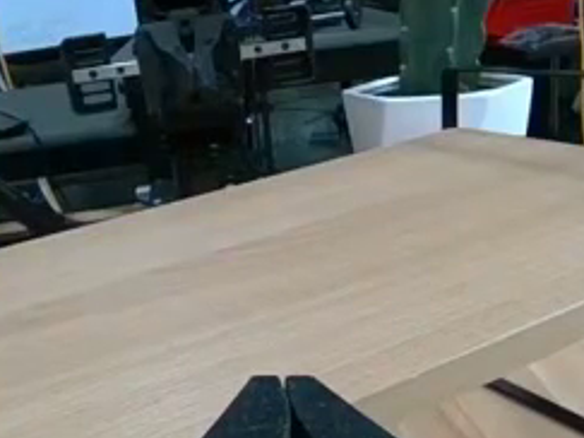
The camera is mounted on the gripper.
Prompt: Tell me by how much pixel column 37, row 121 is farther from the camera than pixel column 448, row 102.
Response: Pixel column 37, row 121 is 59.2 centimeters farther back.

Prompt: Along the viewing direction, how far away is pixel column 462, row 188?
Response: Depth: 34.5 centimeters.

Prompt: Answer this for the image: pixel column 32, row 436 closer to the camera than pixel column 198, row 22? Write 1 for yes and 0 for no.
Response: 1

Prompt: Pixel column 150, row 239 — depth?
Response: I'd estimate 32.3 centimeters.

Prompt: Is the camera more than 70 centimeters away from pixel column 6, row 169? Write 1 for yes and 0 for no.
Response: 1

